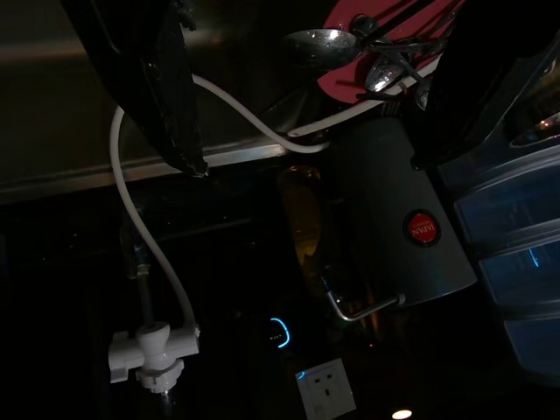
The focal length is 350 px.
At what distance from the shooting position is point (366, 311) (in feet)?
1.236

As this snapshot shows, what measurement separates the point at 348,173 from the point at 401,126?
0.099 m

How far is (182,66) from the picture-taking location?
0.264ft

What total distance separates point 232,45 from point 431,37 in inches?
11.53

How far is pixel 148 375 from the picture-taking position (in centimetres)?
31.9

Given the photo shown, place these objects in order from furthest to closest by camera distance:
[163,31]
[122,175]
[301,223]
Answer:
[301,223] → [122,175] → [163,31]

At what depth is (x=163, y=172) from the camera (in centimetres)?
48.4

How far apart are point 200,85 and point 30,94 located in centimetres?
22.9

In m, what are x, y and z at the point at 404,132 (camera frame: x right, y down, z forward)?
(0.174, -0.115, 0.470)

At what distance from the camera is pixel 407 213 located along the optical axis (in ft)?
1.383

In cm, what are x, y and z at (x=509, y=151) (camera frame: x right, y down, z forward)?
(33.5, -9.2, 48.9)

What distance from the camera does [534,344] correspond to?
19.17 inches

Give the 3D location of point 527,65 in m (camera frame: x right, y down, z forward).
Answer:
(0.047, -0.029, 0.064)

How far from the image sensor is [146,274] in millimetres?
477

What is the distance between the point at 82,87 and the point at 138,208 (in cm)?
18.4

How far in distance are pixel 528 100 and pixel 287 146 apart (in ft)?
0.939

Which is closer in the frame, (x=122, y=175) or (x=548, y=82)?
(x=548, y=82)

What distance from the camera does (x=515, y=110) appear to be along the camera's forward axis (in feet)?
1.265

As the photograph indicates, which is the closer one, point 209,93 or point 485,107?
point 485,107

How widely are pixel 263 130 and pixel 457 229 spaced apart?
0.370m

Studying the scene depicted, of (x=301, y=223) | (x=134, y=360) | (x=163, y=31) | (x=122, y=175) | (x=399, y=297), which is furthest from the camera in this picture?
(x=301, y=223)

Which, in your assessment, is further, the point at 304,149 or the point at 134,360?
the point at 304,149

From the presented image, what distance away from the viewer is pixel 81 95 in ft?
1.551
